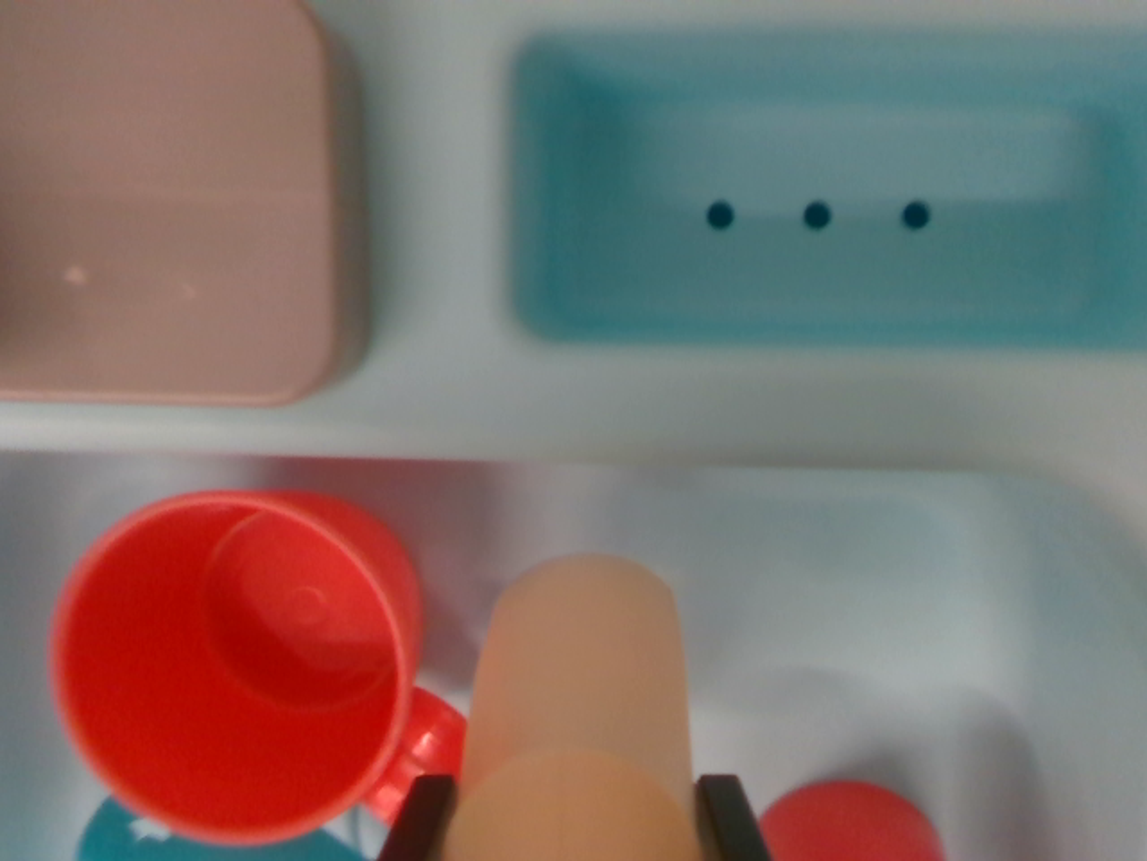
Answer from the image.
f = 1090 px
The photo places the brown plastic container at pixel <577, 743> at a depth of 0.13 m.
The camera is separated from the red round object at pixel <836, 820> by 0.20 m.
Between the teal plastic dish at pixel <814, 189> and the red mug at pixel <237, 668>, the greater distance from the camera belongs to the red mug.
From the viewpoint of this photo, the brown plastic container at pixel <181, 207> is 0.13 m away.
